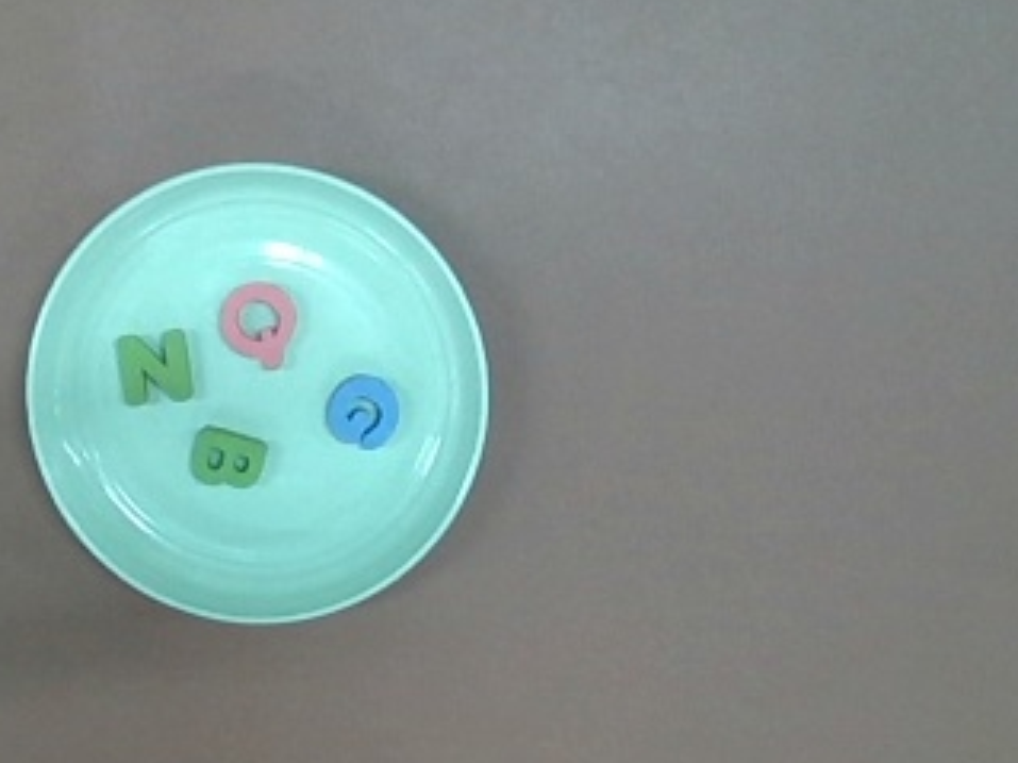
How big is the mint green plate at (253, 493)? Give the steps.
True size ~ 19.8 cm
Opposite edges: (27, 392), (486, 392)
Apparent size = 486 - 27 = 459 px
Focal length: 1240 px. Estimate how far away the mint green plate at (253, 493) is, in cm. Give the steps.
Depth = focal length * true size / apparent size = 1240 * 19.8 / 459 = 53.5 cm
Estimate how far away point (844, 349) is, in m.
0.55
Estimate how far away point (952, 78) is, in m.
0.52
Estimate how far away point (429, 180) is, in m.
0.53
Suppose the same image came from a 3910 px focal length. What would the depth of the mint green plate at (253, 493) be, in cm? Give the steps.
Depth = focal length * true size / apparent size = 3910 * 19.8 / 459 = 168.7 cm
